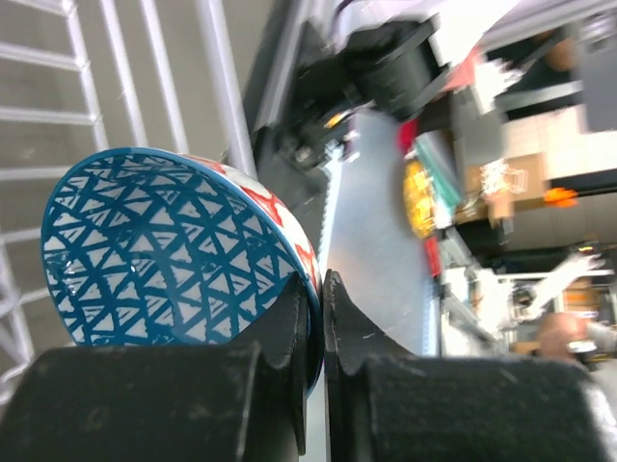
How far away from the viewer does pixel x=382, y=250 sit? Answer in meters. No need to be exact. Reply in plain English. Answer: Relative to the camera, pixel x=382, y=250 sits at a depth of 0.57 m.
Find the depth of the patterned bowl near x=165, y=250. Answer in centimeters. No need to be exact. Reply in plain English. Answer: The patterned bowl near x=165, y=250 lies at roughly 17 cm from the camera.
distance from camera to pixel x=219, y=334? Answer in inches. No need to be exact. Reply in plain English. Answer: The z-distance from the camera to pixel x=219, y=334 is 7 in.
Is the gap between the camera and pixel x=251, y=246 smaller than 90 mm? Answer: no
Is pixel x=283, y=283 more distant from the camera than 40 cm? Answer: no
